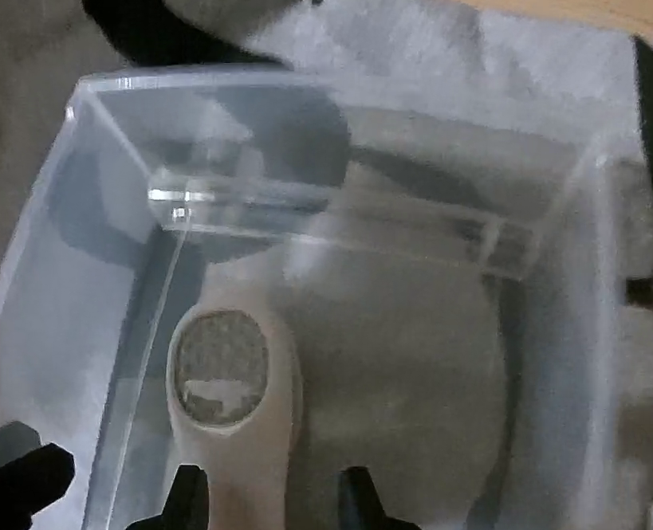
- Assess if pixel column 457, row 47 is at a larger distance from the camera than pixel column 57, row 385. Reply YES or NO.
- YES
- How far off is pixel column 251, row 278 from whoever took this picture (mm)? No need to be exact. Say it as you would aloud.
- one hundred eighty-six millimetres
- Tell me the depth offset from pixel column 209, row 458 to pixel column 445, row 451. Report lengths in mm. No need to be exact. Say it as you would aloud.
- twenty-eight millimetres
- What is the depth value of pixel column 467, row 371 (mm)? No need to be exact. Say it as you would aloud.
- one hundred sixty-five millimetres
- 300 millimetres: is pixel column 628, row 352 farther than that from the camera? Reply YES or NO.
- NO
